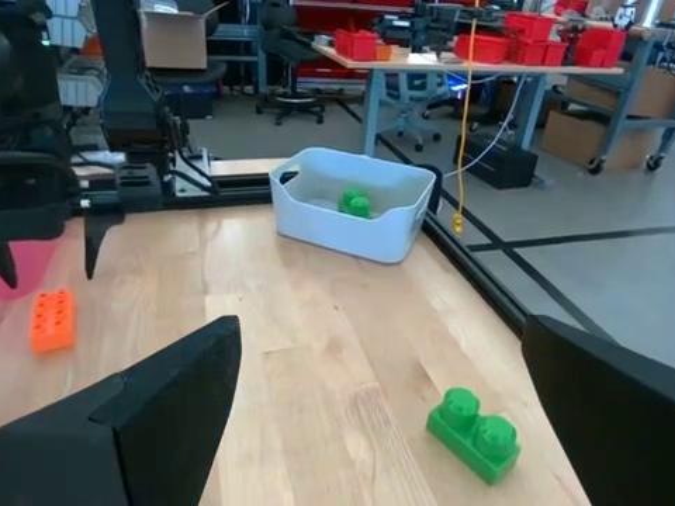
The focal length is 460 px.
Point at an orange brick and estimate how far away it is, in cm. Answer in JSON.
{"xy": [52, 322], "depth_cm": 40.3}
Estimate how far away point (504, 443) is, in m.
0.310
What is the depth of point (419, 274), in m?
0.539
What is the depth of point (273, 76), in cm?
399.8
